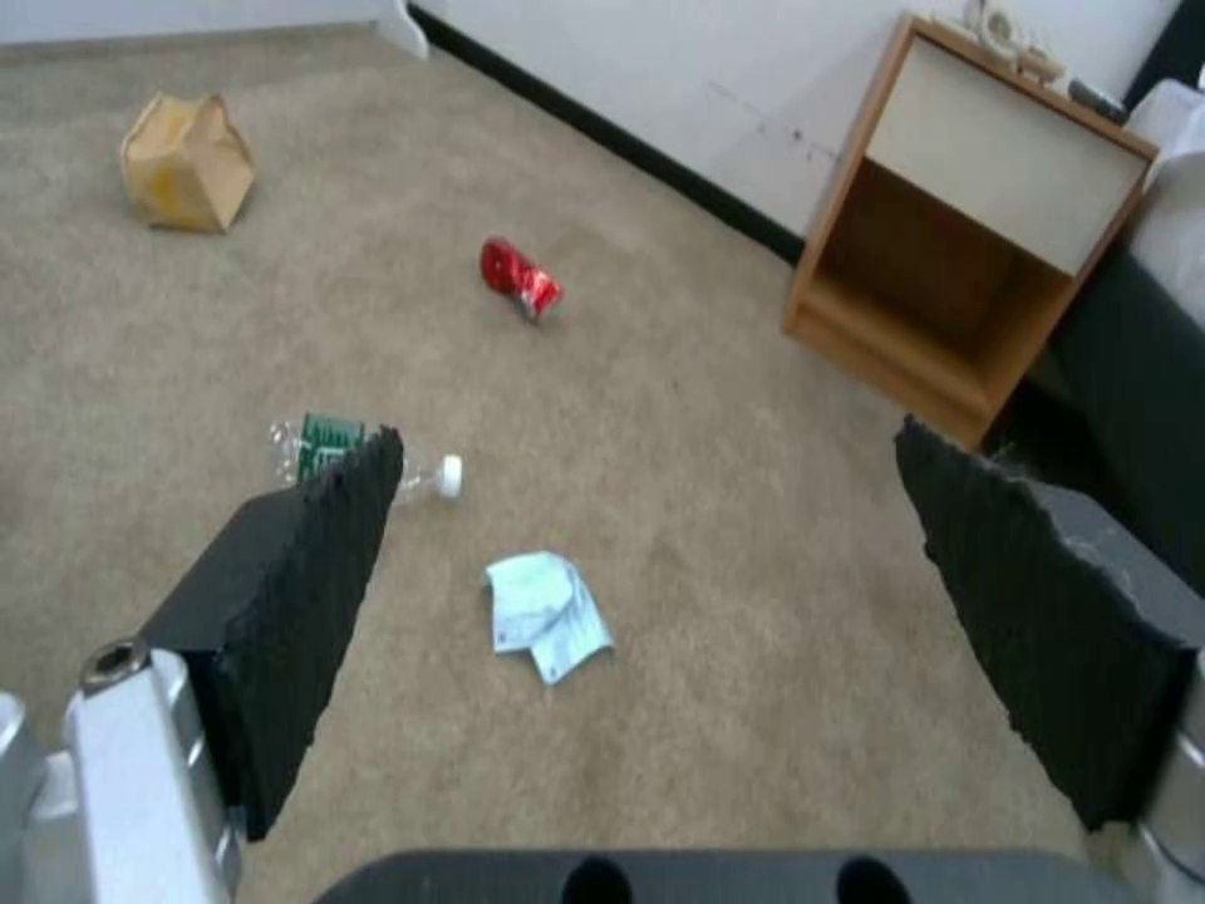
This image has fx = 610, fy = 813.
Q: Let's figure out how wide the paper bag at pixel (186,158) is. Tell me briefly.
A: roughly 15.9 centimeters
